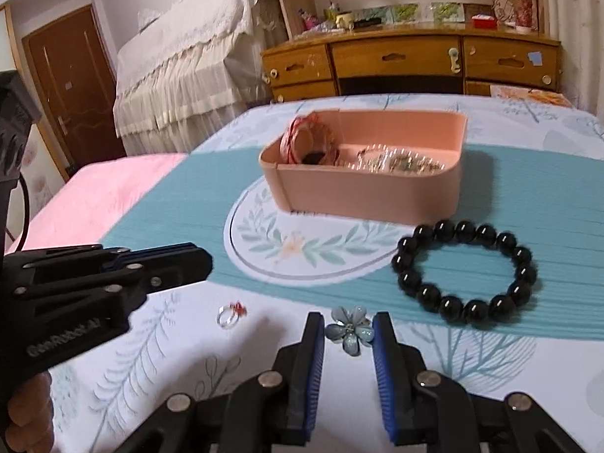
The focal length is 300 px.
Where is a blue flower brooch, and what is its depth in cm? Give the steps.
Location: (350, 330)
Edges: (339, 343), (365, 309)
Apparent span = √((365 - 339)² + (343 - 309)²) = 43 px
Actual span ≈ 1.8 cm
Depth = focal length · actual span / apparent span = 300 · 1.8 / 43 = 12.6 cm
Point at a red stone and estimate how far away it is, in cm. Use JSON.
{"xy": [230, 315], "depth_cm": 19.8}
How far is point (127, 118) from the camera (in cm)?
163.9
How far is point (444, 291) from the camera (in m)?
0.180
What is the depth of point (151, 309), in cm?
21.5
